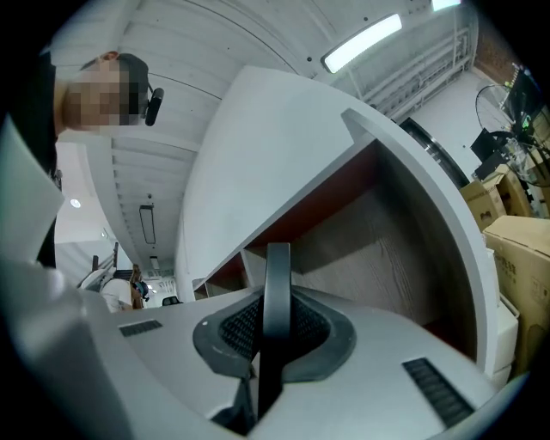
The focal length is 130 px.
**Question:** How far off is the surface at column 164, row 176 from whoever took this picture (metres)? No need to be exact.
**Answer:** 1.52 metres

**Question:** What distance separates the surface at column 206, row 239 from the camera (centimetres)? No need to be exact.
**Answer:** 80 centimetres

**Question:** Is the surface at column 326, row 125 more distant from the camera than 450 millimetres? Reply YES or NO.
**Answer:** NO

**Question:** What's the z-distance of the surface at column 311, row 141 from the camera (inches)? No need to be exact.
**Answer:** 11 inches

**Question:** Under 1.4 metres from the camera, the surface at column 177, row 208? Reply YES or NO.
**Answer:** NO

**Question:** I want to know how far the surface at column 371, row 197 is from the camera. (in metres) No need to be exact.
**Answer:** 0.20 metres

